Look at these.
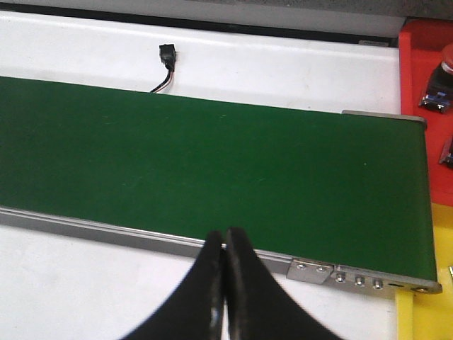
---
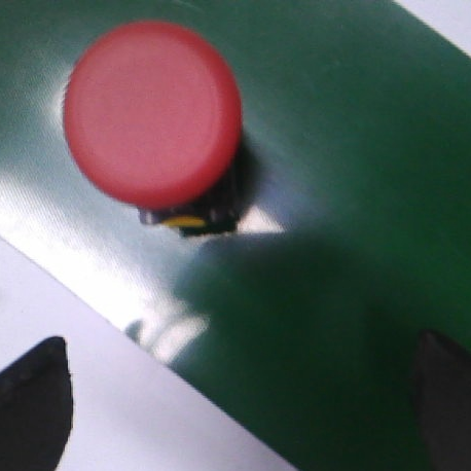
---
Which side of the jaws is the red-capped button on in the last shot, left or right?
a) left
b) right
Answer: a
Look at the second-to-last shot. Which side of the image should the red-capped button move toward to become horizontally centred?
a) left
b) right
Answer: a
